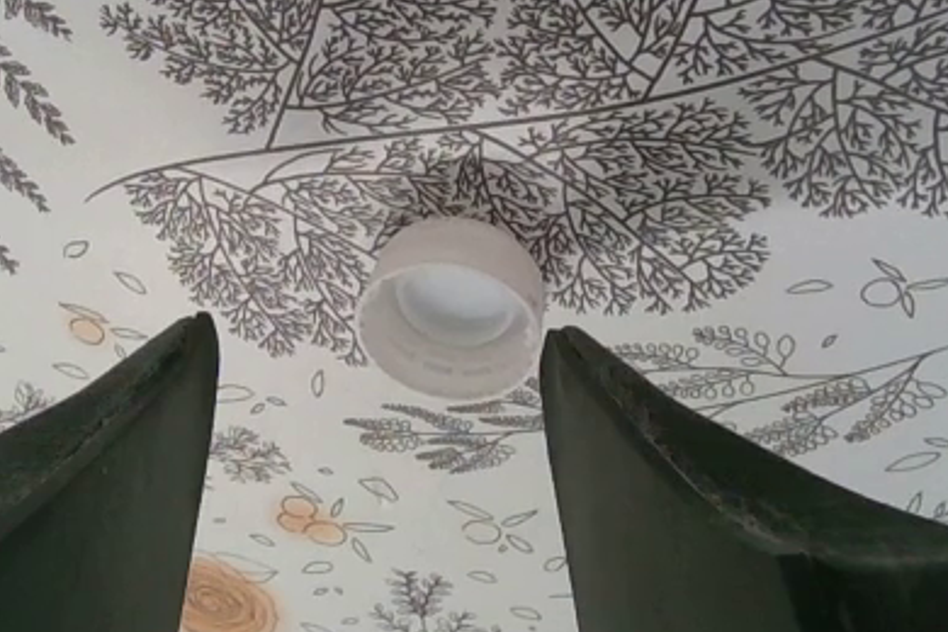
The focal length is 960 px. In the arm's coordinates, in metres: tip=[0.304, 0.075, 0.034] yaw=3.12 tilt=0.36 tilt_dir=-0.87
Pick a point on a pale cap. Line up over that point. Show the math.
Pale cap: pixel (450, 307)
Where the gripper would land: (394, 292)
Offset right in the image ≈ 0.009 m
Offset up in the image ≈ -0.001 m
Image right, in the arm's axes = (cos(yaw), sin(yaw)) = (cos(3.12), sin(3.12)) = (-1.000, 0.022)
Image up, in the arm's axes = (-sin(yaw), cos(yaw)) = (-0.022, -1.000)
Move = offset right × image right + offset up × image up = 0.009 × (-1.000, 0.022) + (-0.001) × (-0.022, -1.000) = (-0.009, 0.001) m
New position = tip + move = (0.304, 0.075) + (-0.009, 0.001) = (0.295, 0.076) m
Distance to move = √((-0.009)² + 0.001²) = 0.009 m
Already lined up (within 0.02 m)? 0.009 < 0.02, so yes
